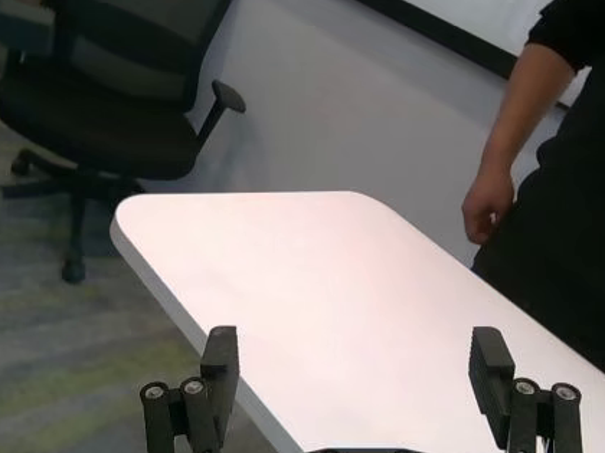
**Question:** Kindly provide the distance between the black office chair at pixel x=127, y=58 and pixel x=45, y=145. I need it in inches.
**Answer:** 19.0 in.

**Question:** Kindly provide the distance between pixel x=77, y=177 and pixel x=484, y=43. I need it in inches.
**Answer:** 49.5 in.

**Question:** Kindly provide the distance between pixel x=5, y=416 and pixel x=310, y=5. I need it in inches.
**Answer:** 50.2 in.

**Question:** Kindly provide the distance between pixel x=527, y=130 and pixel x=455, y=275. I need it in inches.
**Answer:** 13.7 in.

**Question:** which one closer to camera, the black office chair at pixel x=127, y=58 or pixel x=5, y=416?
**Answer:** Pixel x=5, y=416.

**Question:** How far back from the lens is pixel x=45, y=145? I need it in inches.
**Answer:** 54.3 in.

